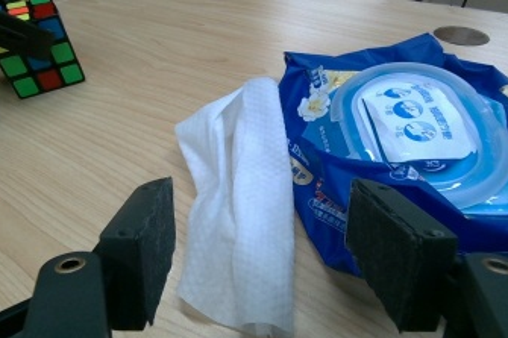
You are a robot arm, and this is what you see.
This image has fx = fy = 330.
The physical width of the wipe comes out to 5.0 centimeters.
Of the wipe and the cube, the one sitting further away is the cube.
